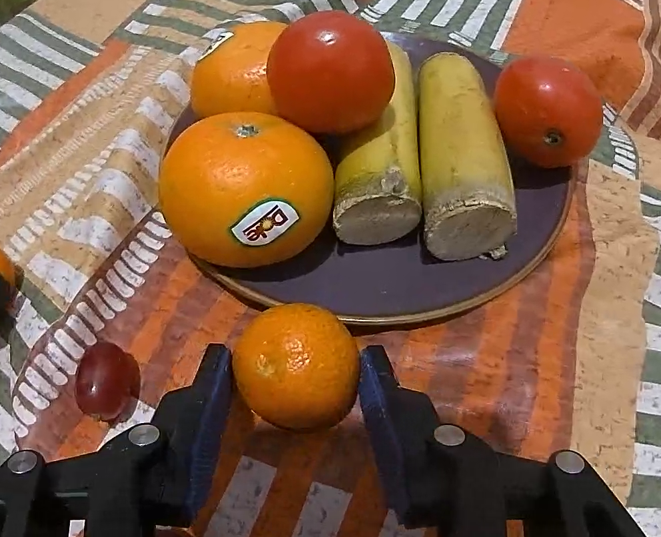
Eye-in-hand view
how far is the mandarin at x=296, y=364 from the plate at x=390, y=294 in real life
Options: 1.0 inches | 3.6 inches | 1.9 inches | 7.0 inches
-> 1.9 inches
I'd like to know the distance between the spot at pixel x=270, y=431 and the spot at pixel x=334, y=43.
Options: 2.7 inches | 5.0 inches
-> 5.0 inches
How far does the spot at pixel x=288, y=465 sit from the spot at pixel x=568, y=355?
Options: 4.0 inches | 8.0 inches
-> 4.0 inches
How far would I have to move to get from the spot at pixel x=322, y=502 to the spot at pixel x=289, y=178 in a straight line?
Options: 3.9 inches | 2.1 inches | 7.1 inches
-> 3.9 inches
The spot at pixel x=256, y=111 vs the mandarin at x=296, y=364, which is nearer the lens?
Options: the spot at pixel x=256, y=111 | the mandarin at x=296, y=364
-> the mandarin at x=296, y=364
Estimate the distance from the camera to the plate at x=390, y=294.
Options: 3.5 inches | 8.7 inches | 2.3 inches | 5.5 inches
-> 5.5 inches
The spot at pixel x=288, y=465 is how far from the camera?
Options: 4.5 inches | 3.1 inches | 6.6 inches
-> 4.5 inches
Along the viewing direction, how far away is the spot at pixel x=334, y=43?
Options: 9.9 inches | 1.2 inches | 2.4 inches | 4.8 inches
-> 4.8 inches
